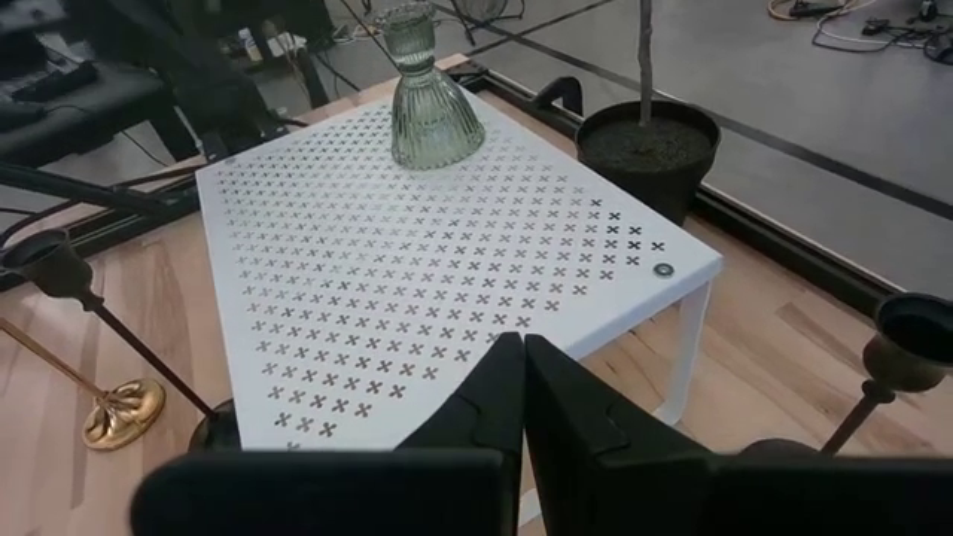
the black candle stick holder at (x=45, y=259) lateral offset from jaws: Left 233 mm.
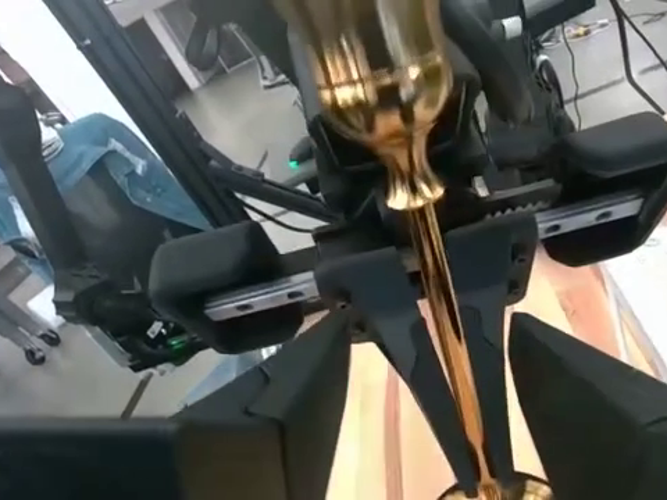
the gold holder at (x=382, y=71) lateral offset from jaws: Left 12 mm.
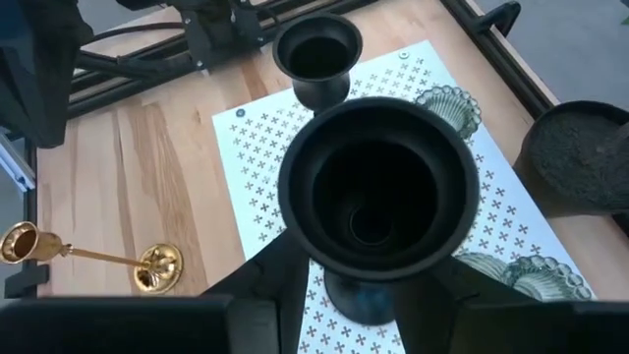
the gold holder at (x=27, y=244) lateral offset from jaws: Left 243 mm.
